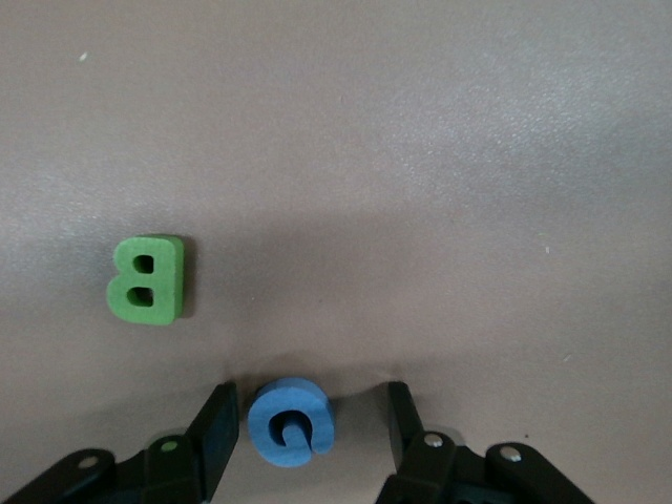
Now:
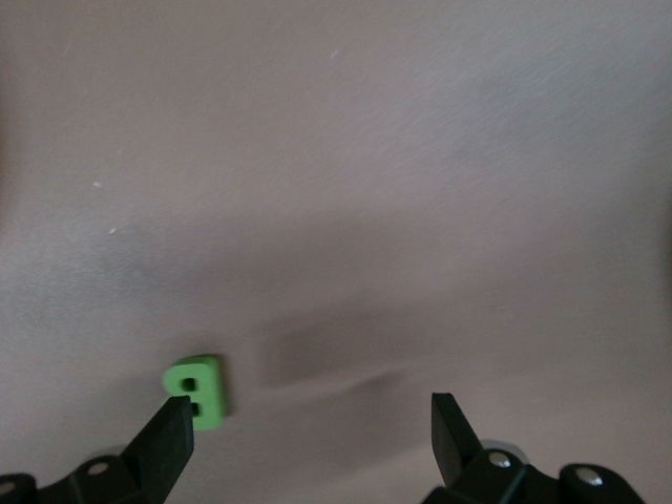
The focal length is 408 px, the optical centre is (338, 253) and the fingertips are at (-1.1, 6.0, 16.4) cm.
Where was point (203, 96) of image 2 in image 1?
out of view
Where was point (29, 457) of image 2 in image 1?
out of view
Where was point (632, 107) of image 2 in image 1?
out of view
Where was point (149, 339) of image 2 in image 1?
[109, 202]
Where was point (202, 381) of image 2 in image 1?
[162, 262]
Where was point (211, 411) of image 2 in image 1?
[165, 302]
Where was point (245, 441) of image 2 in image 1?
[198, 350]
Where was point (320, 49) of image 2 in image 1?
out of view
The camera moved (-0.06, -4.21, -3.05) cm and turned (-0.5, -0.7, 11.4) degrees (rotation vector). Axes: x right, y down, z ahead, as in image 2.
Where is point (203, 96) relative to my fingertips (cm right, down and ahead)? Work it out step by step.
In image 1: out of view, so can't triangulate
Depth by eye ≈ 16.8 cm
Right of the camera = (x - centre x) * depth / focal length = (203 - 338) * 16.8 / 408 = -5.6 cm
Down from the camera = (y - centre y) * depth / focal length = (96 - 253) * 16.8 / 408 = -6.5 cm
Offset = (right, down, depth) - fingertips = (-5.6, -6.5, 16.8) - (-1.1, 6.0, 16.4) = (-4.5, -12.5, 0.4) cm
Would closing now pinch that exact spot? no
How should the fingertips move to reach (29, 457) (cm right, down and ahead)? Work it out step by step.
In image 1: out of view, so can't triangulate
Depth by eye ≈ 19.4 cm
Right of the camera = (x - centre x) * depth / focal length = (29 - 338) * 19.4 / 408 = -14.7 cm
Down from the camera = (y - centre y) * depth / focal length = (457 - 253) * 19.4 / 408 = 9.7 cm
Offset = (right, down, depth) - fingertips = (-14.7, 9.7, 19.4) - (-1.1, 6.0, 16.4) = (-13.6, 3.7, 3.0) cm
Would closing now pinch that exact spot? no
